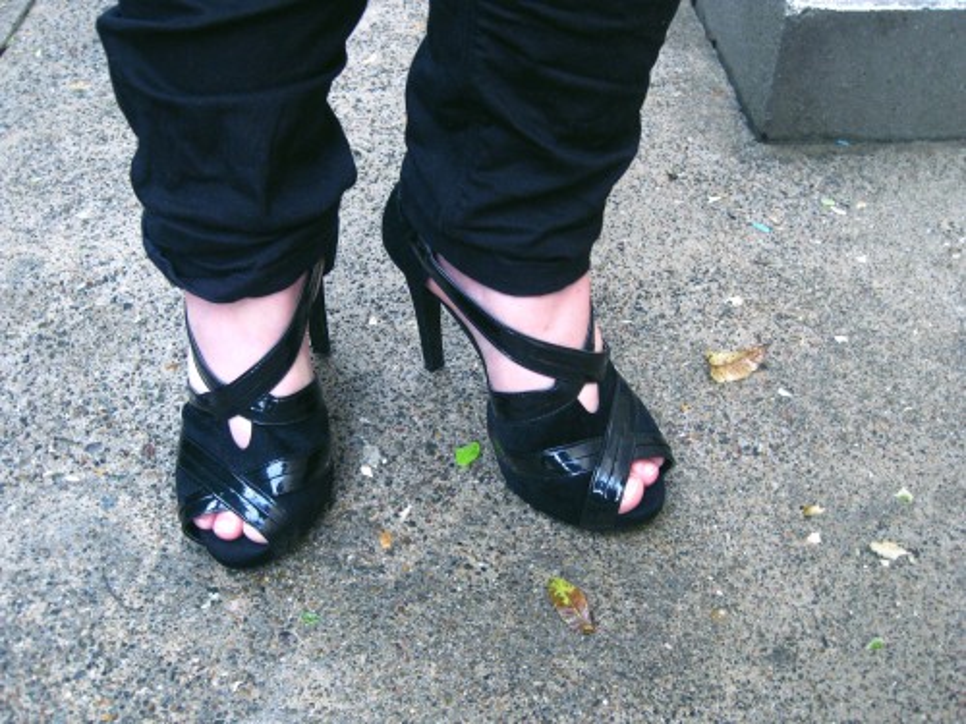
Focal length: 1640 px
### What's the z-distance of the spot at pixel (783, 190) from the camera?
Maybe 1140 mm.

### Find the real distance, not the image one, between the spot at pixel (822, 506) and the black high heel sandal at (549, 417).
~169 mm

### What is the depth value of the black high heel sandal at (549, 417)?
Maybe 874 mm.

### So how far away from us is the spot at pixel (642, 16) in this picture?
Roughly 754 mm from the viewpoint.

